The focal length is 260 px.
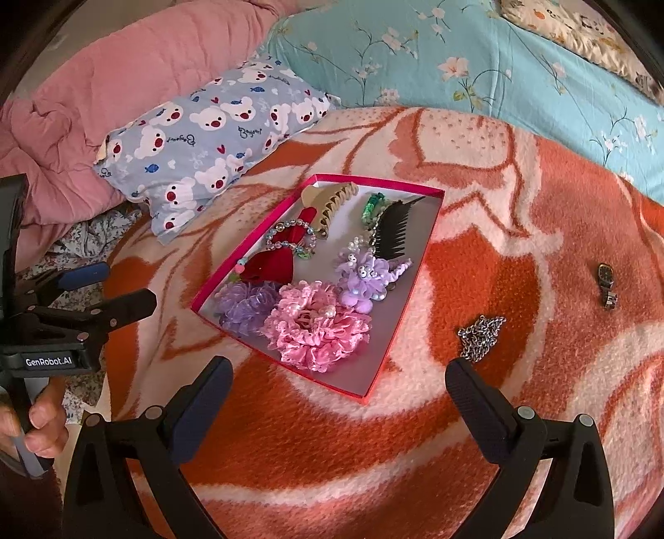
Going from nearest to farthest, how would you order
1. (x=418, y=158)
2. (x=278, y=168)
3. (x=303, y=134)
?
(x=418, y=158)
(x=278, y=168)
(x=303, y=134)

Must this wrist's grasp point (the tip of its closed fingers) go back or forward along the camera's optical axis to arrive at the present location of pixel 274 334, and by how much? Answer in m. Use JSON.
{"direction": "forward", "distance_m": 0.068}

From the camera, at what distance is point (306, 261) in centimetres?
29.7

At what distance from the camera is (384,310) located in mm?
229

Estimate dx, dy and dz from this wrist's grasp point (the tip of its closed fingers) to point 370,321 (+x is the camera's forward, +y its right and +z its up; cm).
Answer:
(9.5, 2.8, 0.3)

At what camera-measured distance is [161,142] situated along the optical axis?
1.121ft

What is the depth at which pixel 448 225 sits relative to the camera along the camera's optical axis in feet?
1.00

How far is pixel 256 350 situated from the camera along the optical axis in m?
0.21

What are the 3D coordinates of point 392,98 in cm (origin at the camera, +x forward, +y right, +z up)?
(46.4, 12.6, 42.6)

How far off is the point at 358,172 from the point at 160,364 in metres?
0.41

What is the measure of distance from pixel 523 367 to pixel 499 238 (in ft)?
0.60

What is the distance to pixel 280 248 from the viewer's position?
11.06 inches

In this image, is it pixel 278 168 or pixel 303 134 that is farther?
pixel 303 134

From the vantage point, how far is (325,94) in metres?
0.55

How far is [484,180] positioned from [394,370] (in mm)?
338

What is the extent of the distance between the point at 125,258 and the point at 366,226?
493mm

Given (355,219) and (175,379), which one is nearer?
(175,379)

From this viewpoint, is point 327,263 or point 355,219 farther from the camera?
point 355,219

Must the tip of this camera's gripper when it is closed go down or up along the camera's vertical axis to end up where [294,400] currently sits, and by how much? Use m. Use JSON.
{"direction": "down", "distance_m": 0.062}

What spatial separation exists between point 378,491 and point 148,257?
0.49 meters

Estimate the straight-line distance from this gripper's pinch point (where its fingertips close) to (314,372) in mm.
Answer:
77

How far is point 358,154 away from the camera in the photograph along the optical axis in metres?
0.44

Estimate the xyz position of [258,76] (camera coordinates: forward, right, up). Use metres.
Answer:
(0.424, -0.182, 0.479)

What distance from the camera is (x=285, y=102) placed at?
18.46 inches

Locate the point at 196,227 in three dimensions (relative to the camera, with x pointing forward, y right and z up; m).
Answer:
(0.408, -0.257, 0.105)

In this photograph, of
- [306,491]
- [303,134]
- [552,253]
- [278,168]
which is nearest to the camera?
[306,491]

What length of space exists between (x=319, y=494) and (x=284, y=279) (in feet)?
0.65
